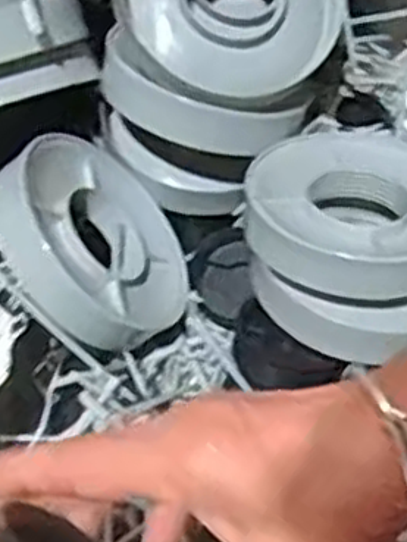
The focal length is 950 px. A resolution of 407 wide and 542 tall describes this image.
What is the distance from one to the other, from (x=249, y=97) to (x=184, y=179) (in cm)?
10.7

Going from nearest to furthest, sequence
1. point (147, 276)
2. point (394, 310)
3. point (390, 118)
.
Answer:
point (394, 310), point (147, 276), point (390, 118)

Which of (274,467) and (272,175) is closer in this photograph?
(274,467)

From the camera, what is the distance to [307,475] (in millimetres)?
284

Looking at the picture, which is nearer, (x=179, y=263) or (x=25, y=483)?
(x=25, y=483)

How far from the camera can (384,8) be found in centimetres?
85.0

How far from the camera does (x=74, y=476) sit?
0.30 m

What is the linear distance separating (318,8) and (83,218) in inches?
9.03

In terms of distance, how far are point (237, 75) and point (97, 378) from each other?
236 millimetres

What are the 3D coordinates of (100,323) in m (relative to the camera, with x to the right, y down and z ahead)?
(-0.067, 0.035, 0.629)

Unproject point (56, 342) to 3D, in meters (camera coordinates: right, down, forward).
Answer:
(-0.099, 0.049, 0.649)

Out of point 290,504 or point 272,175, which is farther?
point 272,175

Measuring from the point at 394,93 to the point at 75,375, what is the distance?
0.41 m

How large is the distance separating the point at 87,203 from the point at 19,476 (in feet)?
1.35

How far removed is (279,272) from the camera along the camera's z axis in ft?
2.08

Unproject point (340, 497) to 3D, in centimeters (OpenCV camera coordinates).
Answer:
(4.1, 6.8, 28.3)

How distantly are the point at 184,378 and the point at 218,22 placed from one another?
0.26 m

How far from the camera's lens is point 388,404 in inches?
11.38

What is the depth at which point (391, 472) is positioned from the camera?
285mm

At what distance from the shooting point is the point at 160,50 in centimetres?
67.3

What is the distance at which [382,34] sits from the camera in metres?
0.86

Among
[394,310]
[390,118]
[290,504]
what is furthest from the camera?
[390,118]

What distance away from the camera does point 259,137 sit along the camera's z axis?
0.69 meters
